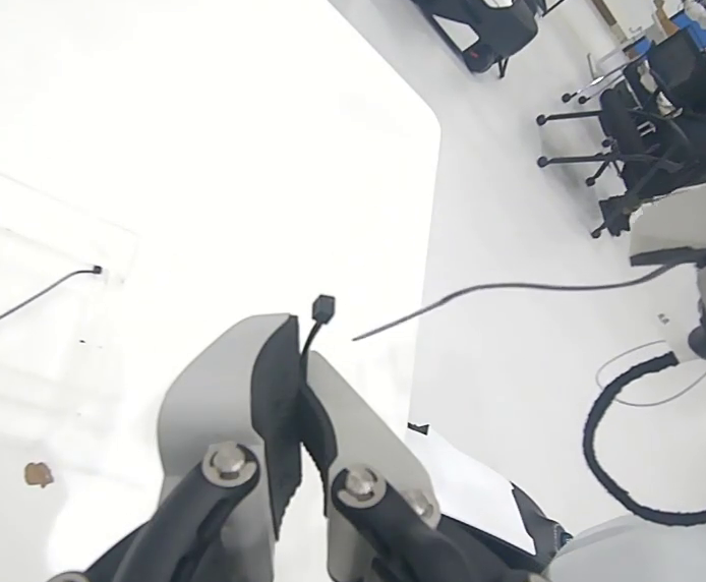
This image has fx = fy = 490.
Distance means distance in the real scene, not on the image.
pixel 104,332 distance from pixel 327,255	8.0in.
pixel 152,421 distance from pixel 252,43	14.1in.
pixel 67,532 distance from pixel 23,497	1.1in.
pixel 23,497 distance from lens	7.9in.
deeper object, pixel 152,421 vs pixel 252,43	Pixel 252,43.
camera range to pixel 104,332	10.2in.
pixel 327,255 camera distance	16.4in.
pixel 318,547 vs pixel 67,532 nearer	Pixel 67,532.
